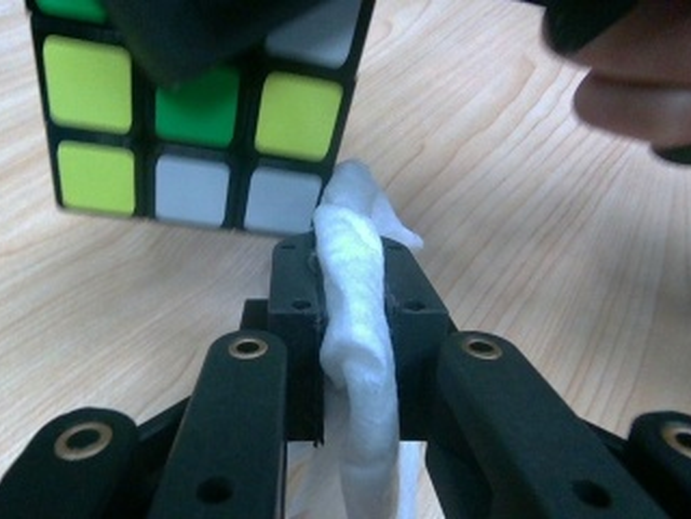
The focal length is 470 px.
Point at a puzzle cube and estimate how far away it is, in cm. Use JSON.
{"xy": [206, 152], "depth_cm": 9.0}
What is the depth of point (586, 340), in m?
0.164
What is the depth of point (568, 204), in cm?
21.2
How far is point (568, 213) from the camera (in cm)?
20.7
